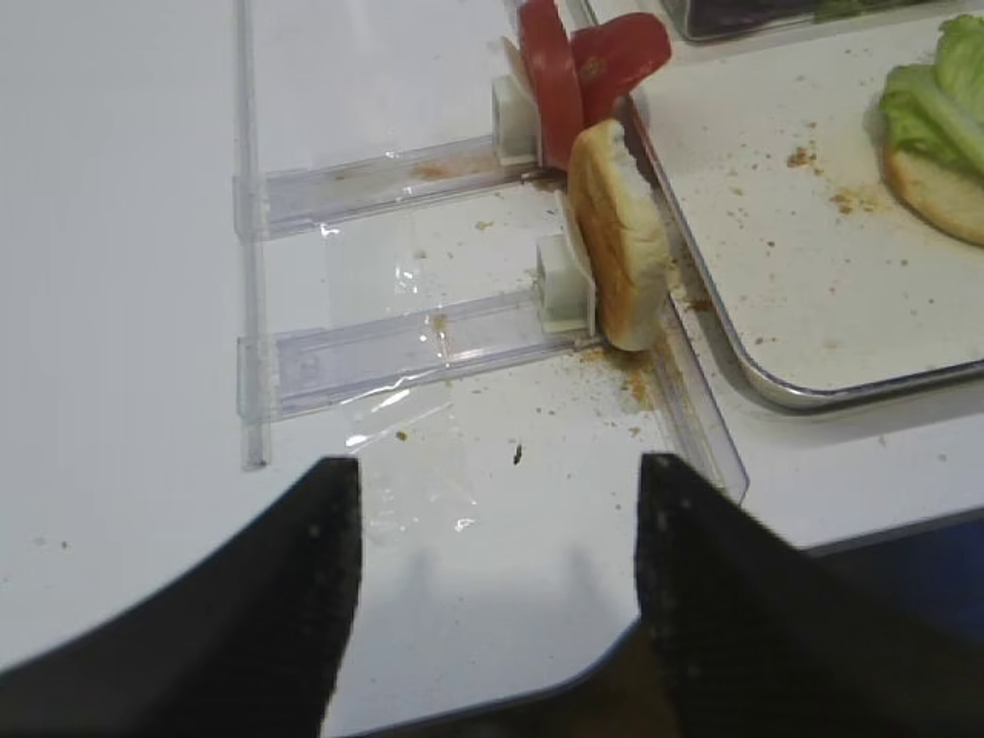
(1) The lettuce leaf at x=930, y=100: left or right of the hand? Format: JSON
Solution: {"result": "right"}
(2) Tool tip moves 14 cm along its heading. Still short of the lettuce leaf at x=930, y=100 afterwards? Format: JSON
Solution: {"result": true}
